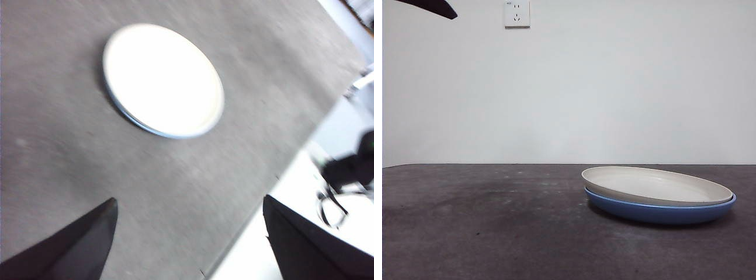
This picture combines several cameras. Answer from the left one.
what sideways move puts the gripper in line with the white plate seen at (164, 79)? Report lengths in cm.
Left by 4.7 cm
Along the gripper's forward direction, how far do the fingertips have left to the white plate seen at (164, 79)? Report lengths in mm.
360 mm
